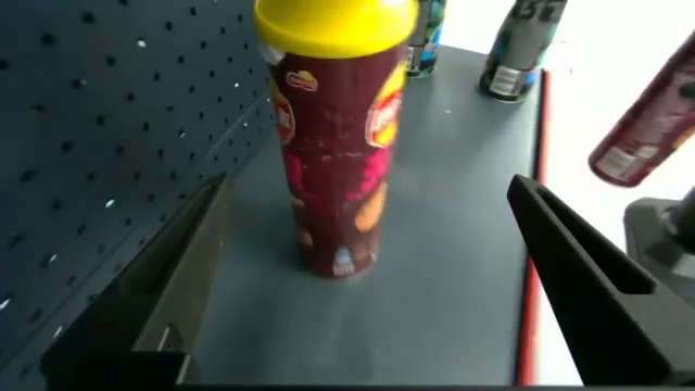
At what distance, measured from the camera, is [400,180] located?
0.36 meters

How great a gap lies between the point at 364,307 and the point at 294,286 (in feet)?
0.20

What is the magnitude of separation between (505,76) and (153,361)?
472 millimetres

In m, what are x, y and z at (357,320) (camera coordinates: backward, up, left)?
(-0.274, -0.091, -0.009)

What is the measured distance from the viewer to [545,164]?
37.7 cm

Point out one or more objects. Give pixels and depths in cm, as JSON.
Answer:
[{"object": "can", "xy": [338, 163], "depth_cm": 19.1}]

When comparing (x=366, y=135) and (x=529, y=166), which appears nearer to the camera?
(x=366, y=135)

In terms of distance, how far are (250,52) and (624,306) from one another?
1.157ft

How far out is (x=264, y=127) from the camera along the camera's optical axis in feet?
1.33

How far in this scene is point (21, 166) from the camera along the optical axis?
0.622ft

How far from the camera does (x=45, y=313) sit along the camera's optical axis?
22.6 centimetres

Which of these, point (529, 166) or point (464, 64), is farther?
point (464, 64)

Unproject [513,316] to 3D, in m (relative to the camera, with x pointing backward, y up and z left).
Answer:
(-0.271, -0.087, -0.128)

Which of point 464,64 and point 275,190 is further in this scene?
point 464,64

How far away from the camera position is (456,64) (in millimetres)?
504

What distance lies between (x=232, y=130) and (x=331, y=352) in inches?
8.96

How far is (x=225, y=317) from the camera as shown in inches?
10.91

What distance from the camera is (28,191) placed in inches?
7.75
